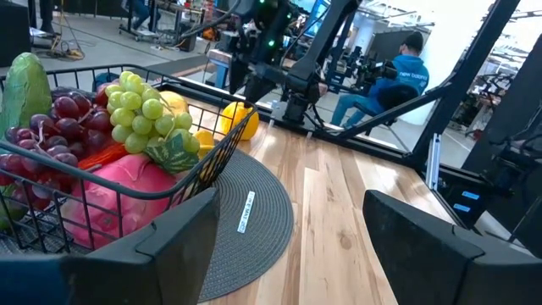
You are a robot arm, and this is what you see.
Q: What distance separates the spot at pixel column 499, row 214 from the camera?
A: 104.6 inches
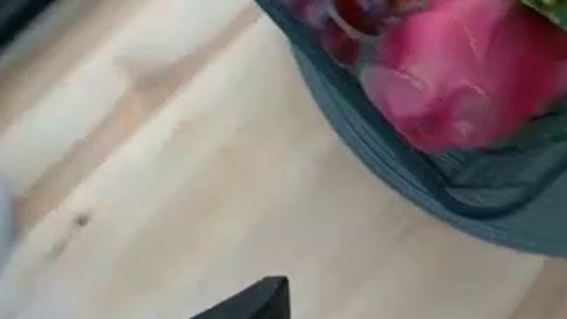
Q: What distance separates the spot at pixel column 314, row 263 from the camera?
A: 13.0 inches
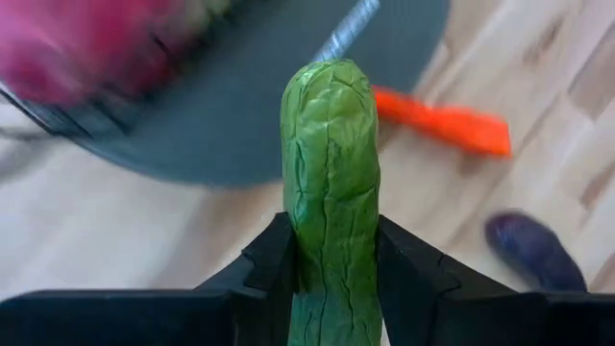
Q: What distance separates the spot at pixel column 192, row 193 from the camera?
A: 9.3 inches
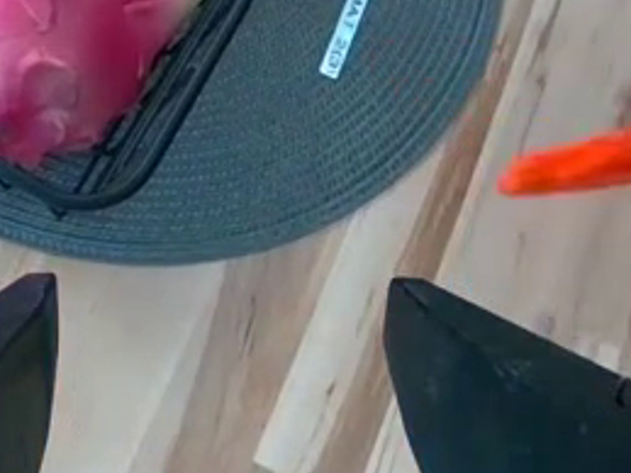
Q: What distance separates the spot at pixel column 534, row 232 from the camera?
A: 15.3 inches
